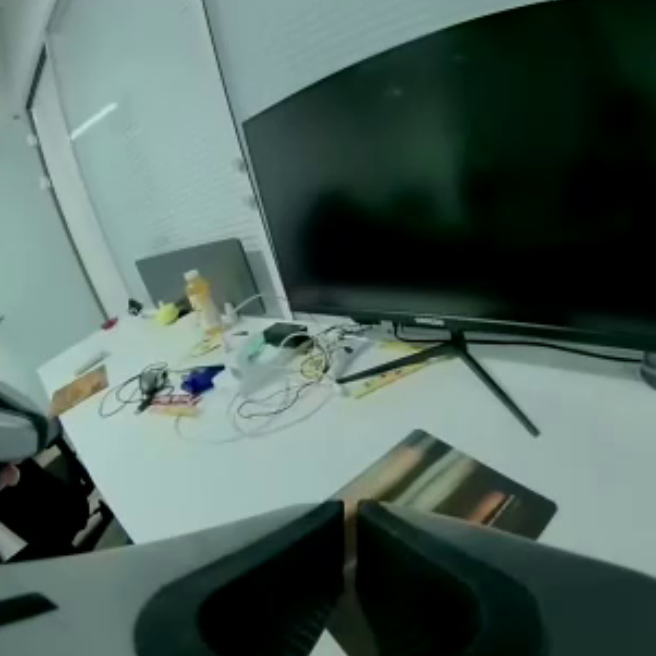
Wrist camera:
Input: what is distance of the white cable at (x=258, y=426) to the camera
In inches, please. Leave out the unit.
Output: 20.5
